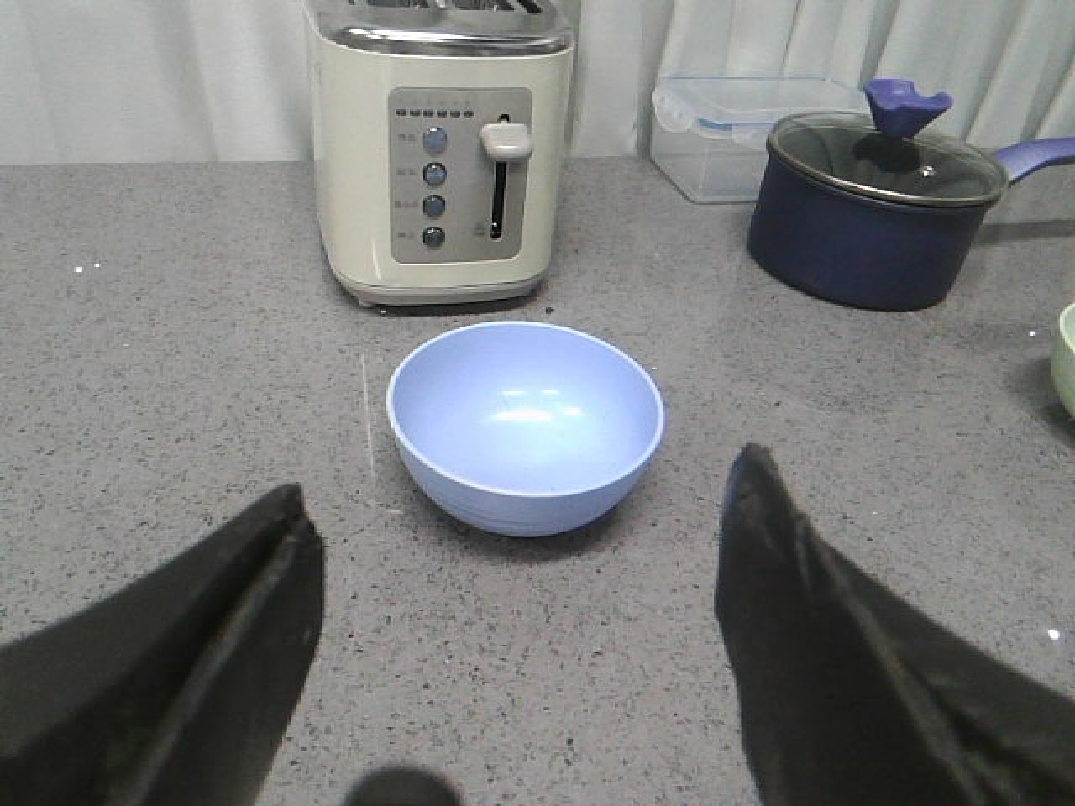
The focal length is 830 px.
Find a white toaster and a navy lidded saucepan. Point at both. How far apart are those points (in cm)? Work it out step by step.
White toaster: pixel (442, 151), depth ≈ 47.7 cm
Navy lidded saucepan: pixel (870, 210), depth ≈ 55.2 cm
Offset in the image plane ≈ 27.6 cm
Depth offset = 55.2 − 47.7 = 7.5 cm
Distance = √(offset in the image plane² + depth offset²) = √(27.6² + 7.5²) = 28.6 cm
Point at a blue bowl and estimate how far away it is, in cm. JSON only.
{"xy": [526, 427], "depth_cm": 45.3}
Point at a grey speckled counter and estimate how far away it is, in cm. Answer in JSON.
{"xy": [168, 336], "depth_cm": 50.7}
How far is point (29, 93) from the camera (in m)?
0.646
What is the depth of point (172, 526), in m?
0.389
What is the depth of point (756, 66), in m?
0.789
